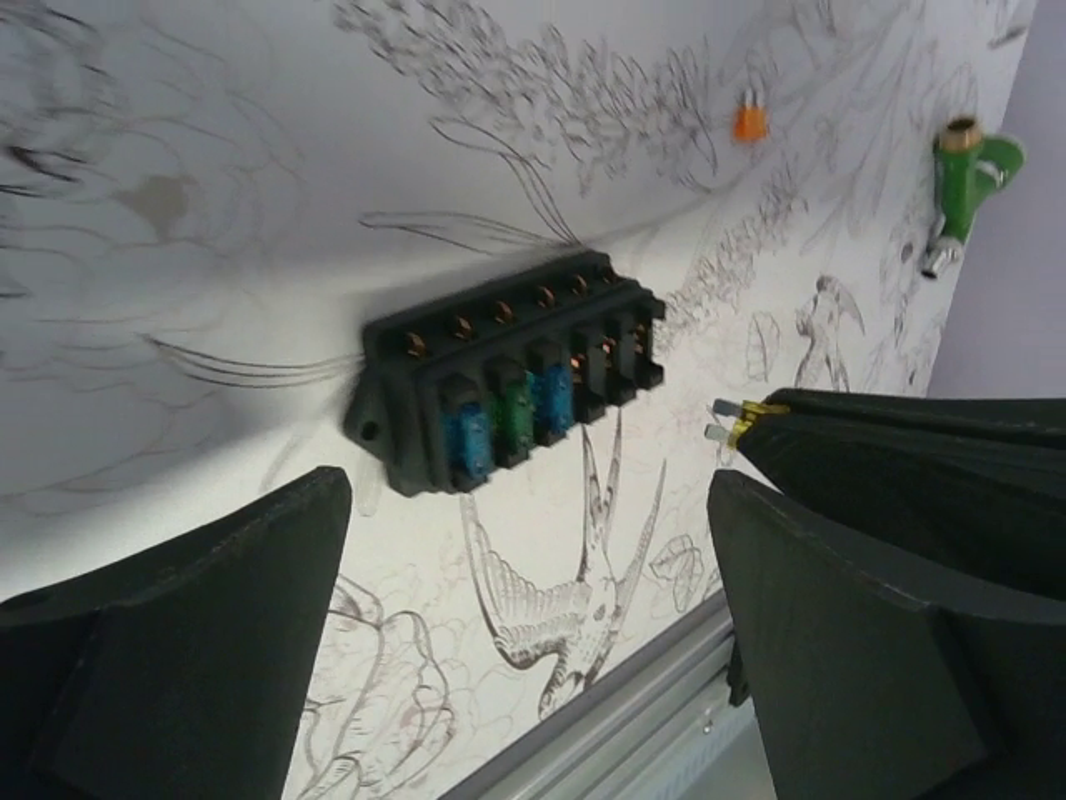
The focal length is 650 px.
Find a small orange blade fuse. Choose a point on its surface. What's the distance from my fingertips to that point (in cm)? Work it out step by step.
Where the fingertips would meet: at (506, 481), depth ≈ 15.0 cm
Small orange blade fuse: at (750, 125), depth ≈ 26.9 cm
Ahead = object depth − fingertip depth = 26.9 − 15.0 = 11.9 cm
Right of the fingertips ≈ 9.6 cm
Down from the fingertips ≈ -13.3 cm
Straight-line distance = √(ahead² + right² + down²) = √(11.9² + 9.6² + (-13.3)²) = 20.3 cm
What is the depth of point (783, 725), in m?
0.11
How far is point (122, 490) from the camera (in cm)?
14.1
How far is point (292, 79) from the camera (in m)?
0.14
